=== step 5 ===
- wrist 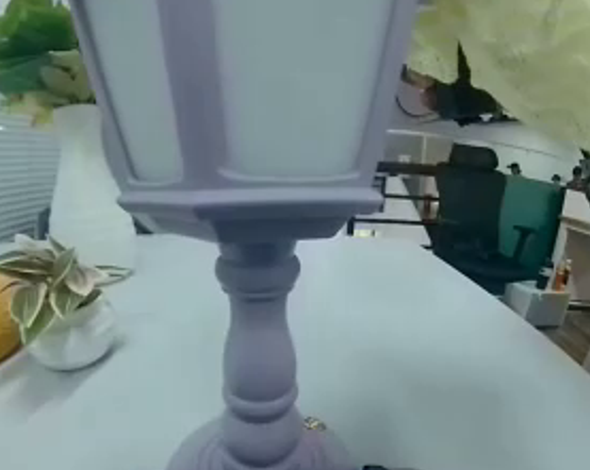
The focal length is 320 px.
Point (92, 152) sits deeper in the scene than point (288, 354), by 25 cm.
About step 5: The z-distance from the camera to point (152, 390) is 16 cm.
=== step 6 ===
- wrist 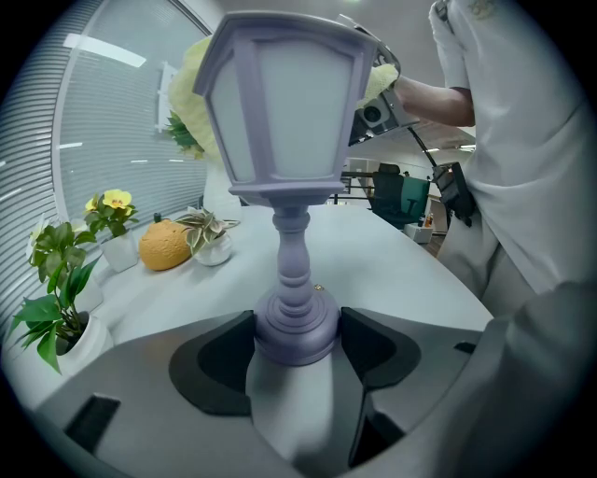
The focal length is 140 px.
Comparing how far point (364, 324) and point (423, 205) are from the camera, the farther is point (423, 205).
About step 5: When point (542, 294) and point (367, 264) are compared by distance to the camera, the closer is point (367, 264).
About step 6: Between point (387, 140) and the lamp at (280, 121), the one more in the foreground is the lamp at (280, 121).
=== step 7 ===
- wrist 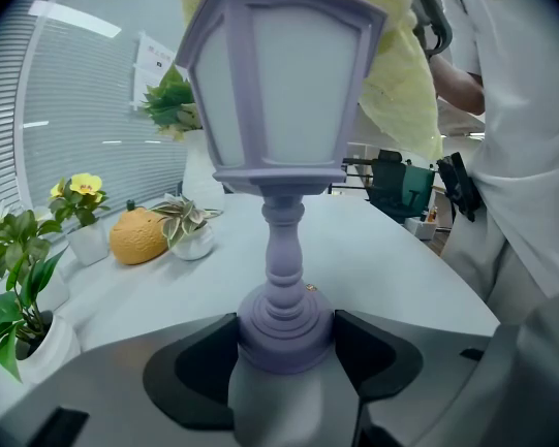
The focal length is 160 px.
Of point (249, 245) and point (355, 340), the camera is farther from point (249, 245).
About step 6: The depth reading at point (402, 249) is 23 cm.
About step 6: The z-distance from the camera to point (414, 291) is 13 cm.
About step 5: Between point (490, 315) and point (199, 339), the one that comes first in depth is point (199, 339).
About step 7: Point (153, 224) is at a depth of 19 cm.
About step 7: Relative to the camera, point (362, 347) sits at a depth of 5 cm.
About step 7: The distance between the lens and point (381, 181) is 180 cm.
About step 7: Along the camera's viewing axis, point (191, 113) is 26 cm out.
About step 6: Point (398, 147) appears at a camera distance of 289 cm.
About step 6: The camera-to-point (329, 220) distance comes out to 39 cm.
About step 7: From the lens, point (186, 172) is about 33 cm away.
